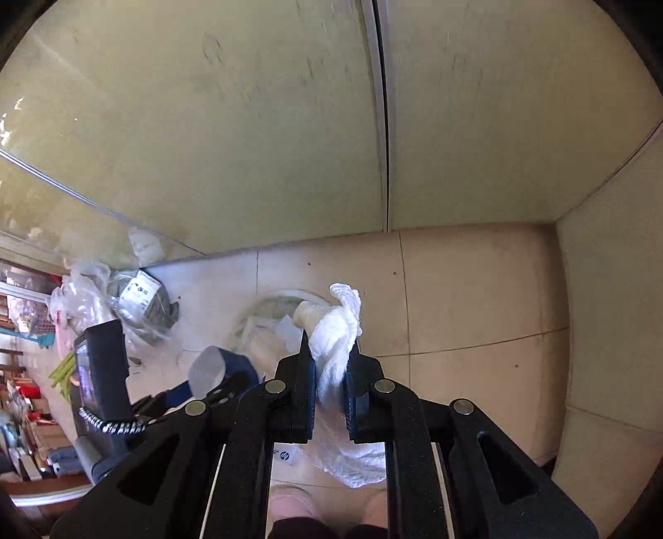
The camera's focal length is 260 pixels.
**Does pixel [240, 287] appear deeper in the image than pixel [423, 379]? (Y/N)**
Y

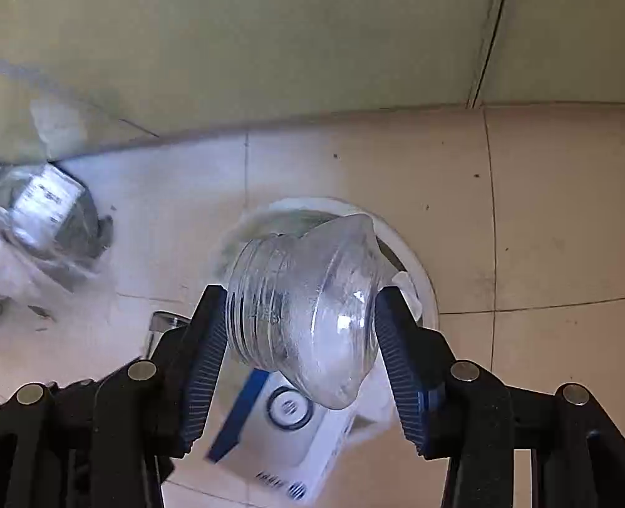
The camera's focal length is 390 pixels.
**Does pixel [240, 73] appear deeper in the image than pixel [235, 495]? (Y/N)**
N

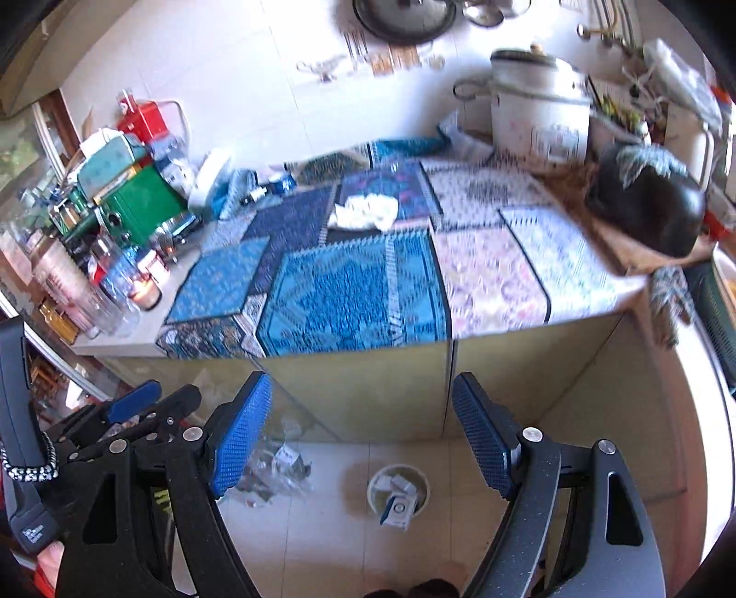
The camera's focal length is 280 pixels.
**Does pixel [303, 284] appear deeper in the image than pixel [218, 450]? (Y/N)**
Y

